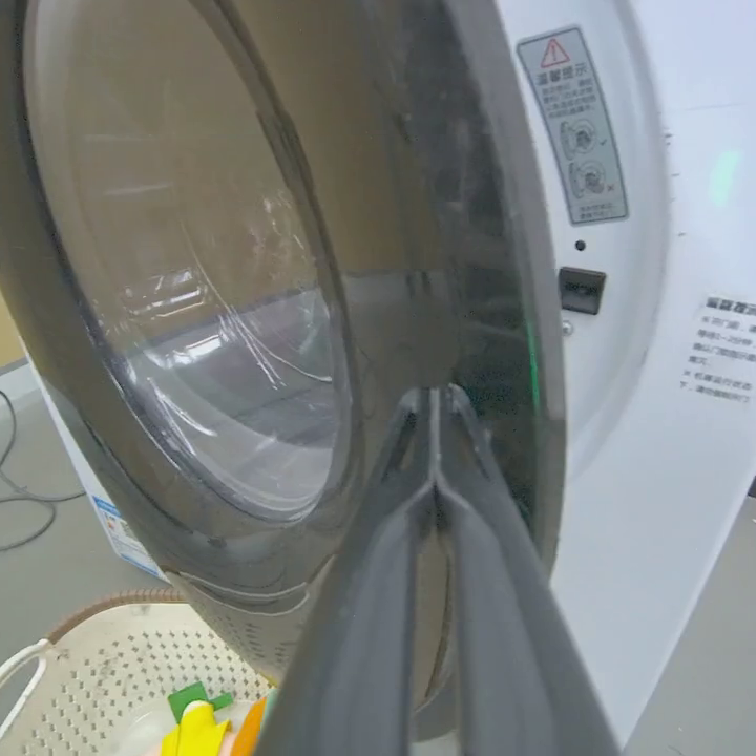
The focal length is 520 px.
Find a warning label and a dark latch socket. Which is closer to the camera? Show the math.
Warning label: at (572, 126), depth ≈ 22.4 cm
Dark latch socket: at (583, 291), depth ≈ 25.7 cm
Comparison: 22.4 < 25.7
Closer to the camera: warning label
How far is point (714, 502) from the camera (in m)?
0.264
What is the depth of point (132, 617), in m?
0.477
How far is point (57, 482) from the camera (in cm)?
83.1
